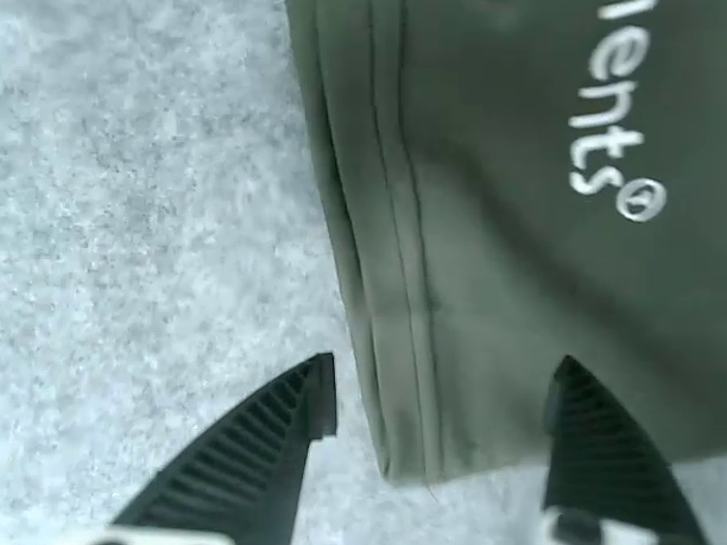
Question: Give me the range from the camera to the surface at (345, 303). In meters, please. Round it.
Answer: 0.17 meters

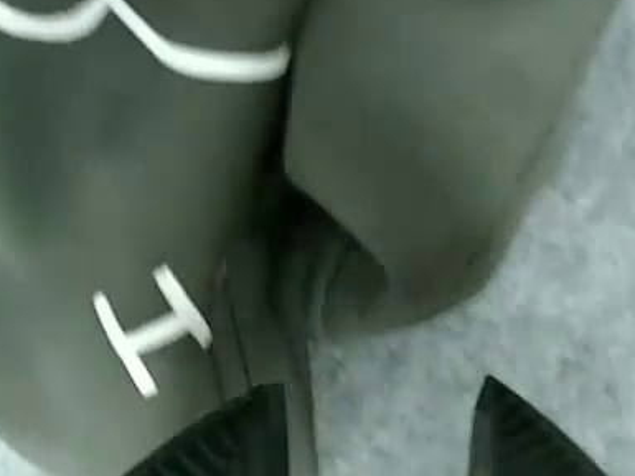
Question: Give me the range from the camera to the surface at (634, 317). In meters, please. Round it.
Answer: 0.16 meters

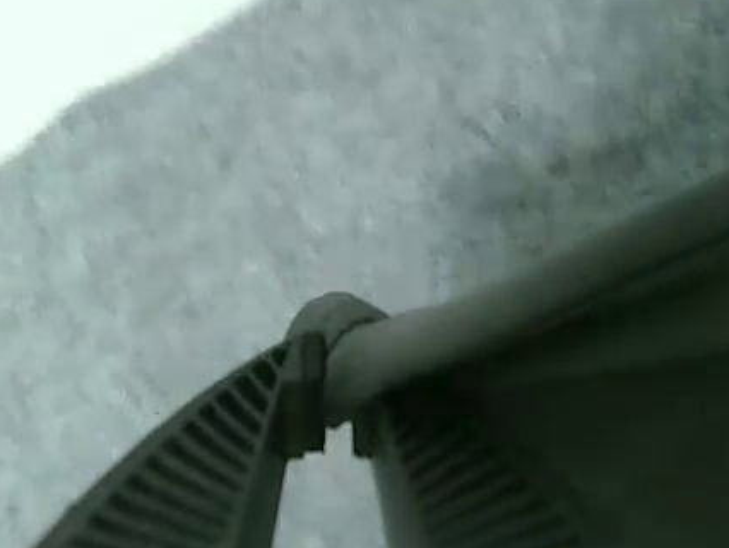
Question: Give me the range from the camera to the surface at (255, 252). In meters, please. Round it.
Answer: 0.24 meters

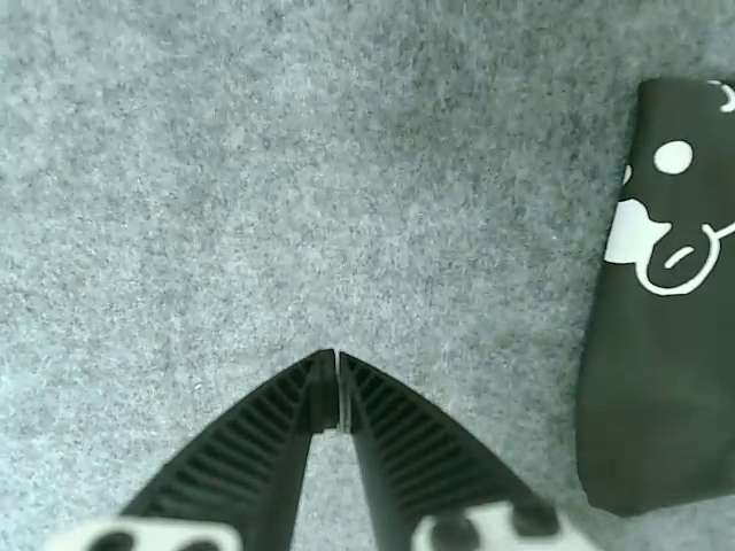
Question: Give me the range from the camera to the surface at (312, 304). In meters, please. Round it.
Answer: 0.20 meters

